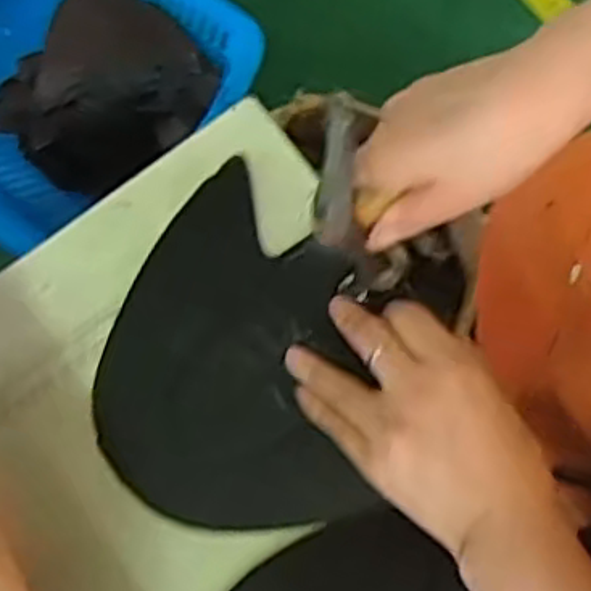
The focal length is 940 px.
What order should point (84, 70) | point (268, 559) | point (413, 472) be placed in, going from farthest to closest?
1. point (84, 70)
2. point (268, 559)
3. point (413, 472)

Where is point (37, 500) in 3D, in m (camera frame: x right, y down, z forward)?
(-0.140, 0.110, 0.515)

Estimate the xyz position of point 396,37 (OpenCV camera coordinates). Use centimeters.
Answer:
(15.1, -38.4, 138.5)

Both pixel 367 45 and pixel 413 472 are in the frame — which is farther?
pixel 367 45

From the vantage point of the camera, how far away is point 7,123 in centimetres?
118.8

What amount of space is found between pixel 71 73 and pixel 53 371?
733mm

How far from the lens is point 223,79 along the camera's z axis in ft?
3.904

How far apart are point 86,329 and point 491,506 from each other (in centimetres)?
23.6

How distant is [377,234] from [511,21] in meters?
1.006

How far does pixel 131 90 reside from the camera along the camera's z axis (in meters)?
1.137

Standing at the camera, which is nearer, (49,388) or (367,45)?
(49,388)

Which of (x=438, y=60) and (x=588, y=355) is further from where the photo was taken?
(x=438, y=60)

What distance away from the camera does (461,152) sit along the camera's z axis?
42.3cm

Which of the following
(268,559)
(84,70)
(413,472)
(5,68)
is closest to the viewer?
(413,472)

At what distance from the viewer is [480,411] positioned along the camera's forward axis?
1.460 ft

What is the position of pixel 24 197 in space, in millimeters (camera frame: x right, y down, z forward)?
(-362, -132, 1247)

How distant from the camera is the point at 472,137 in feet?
1.373

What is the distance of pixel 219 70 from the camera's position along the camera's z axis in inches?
47.32

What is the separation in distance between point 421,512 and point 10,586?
0.193 metres

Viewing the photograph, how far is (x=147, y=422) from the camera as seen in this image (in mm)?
526

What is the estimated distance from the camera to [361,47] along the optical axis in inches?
54.65

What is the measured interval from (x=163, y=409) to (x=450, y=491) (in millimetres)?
169
